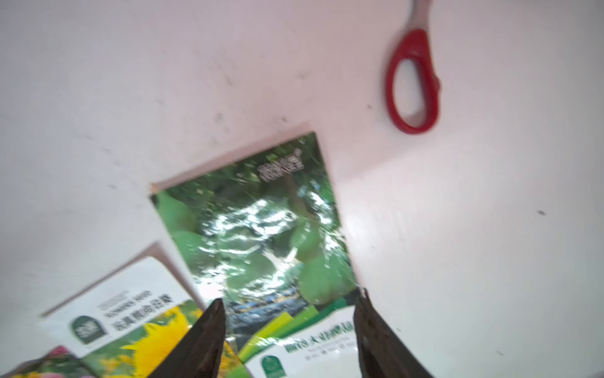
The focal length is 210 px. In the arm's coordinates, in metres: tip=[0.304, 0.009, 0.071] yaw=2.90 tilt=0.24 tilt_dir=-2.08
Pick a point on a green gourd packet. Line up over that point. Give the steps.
Green gourd packet: pixel (261, 229)
Spot straight below the gripper: (288, 241)
Offset right in the image ~ -0.019 m
Offset up in the image ~ 0.009 m
Image right, in the arm's axes = (cos(yaw), sin(yaw)) = (cos(2.90), sin(2.90)) = (-0.971, 0.239)
Image up, in the arm's axes = (-sin(yaw), cos(yaw)) = (-0.239, -0.971)
Move = offset right * image right + offset up * image up = -0.019 * (-0.971, 0.239) + 0.009 * (-0.239, -0.971) = (0.016, -0.013) m
New position = tip + move = (0.304, 0.009) + (0.016, -0.013) = (0.320, -0.004) m
Length of the move = sqrt(0.016**2 + (-0.013)**2) = 0.021 m
Lined up before moving (within 0.02 m)? 0.021 >= 0.02, so no
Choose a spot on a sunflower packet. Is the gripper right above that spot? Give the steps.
Sunflower packet: pixel (140, 327)
Spot straight below the gripper: (288, 241)
Offset right in the image ~ -0.118 m
Offset up in the image ~ -0.068 m
Image right, in the arm's axes = (cos(yaw), sin(yaw)) = (cos(2.90), sin(2.90)) = (-0.971, 0.239)
Image up, in the arm's axes = (-sin(yaw), cos(yaw)) = (-0.239, -0.971)
Move = offset right * image right + offset up * image up = -0.118 * (-0.971, 0.239) + (-0.068) * (-0.239, -0.971) = (0.131, 0.038) m
New position = tip + move = (0.304, 0.009) + (0.131, 0.038) = (0.435, 0.047) m
Length of the move = sqrt(0.131**2 + 0.038**2) = 0.136 m
Lined up (within 0.02 m)? 0.136 >= 0.02, so no
